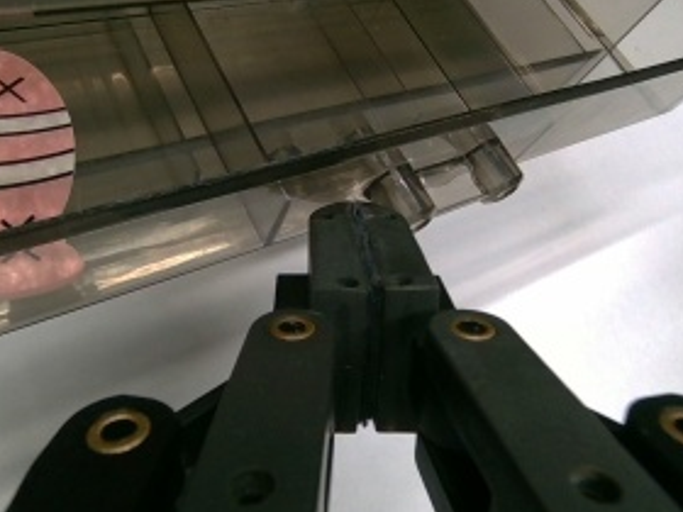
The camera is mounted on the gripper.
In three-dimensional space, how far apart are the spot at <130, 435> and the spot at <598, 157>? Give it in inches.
8.5 in.

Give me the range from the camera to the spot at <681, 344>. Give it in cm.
18.9 cm.

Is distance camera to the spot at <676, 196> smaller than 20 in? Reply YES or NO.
YES.

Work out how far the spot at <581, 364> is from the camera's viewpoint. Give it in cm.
16.9 cm.

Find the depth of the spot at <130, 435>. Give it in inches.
2.4 in.

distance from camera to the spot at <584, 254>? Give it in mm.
191 mm.

